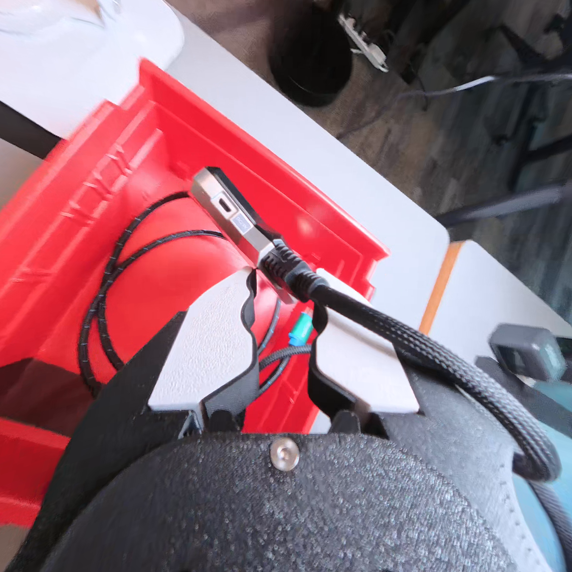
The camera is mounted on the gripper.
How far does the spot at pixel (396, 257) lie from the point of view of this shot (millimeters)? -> Close to 333 millimeters.
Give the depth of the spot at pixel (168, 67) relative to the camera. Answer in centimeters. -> 23.7 centimeters.
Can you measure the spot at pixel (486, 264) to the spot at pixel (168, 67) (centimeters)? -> About 48.8 centimeters apart.
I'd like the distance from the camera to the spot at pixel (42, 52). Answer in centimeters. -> It's roughly 20.1 centimeters from the lens.
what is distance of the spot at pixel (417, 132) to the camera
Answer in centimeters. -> 128.1 centimeters, roughly.
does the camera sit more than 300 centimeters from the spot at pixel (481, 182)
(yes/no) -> No
